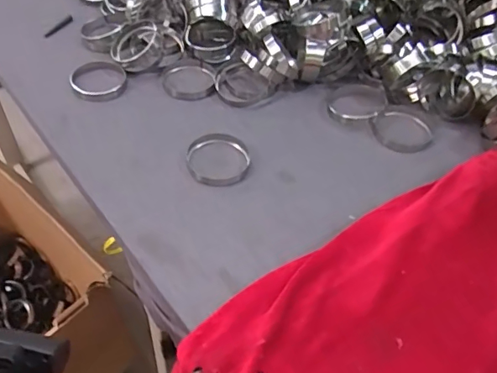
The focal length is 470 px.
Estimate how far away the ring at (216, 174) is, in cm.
53.0
